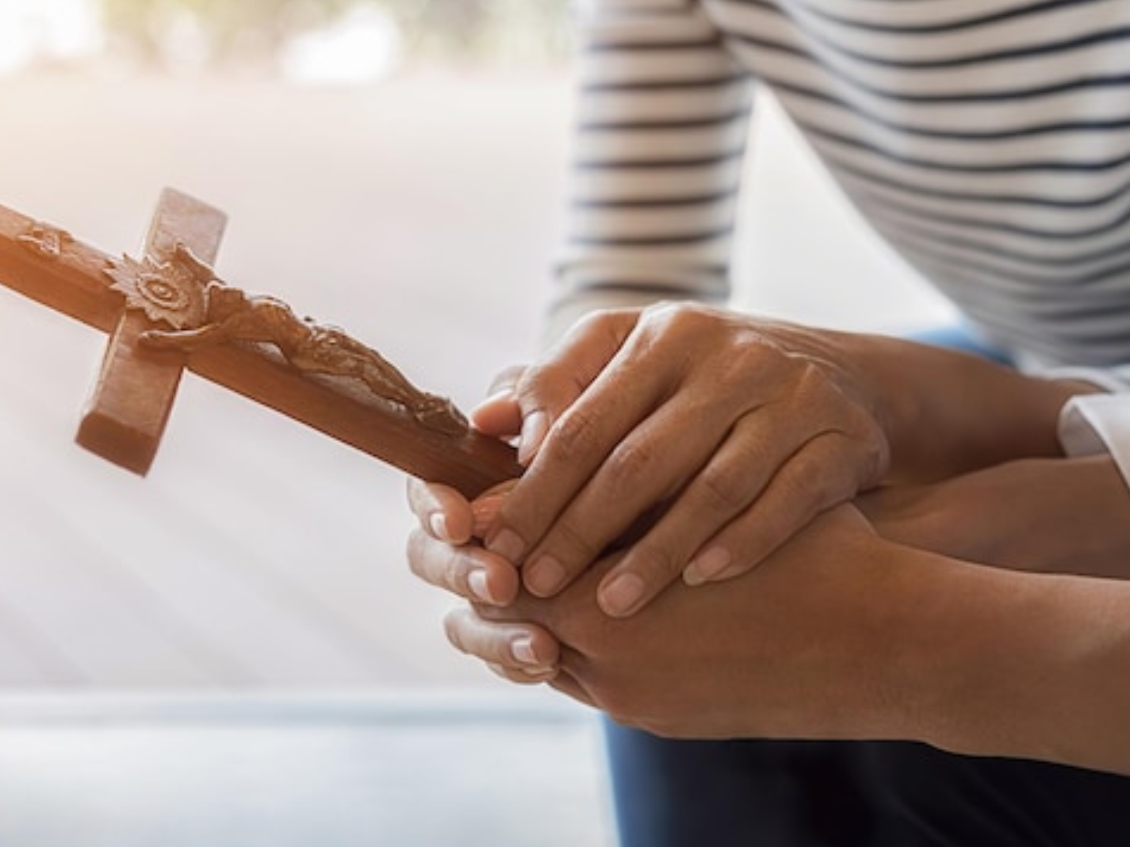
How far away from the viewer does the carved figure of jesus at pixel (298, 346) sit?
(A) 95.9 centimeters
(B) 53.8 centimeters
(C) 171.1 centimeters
A
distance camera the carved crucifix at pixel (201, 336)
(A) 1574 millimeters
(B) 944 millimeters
B
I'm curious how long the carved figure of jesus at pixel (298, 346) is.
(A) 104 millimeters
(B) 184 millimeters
A
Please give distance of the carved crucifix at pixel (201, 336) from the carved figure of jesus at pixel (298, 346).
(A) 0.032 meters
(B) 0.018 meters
A
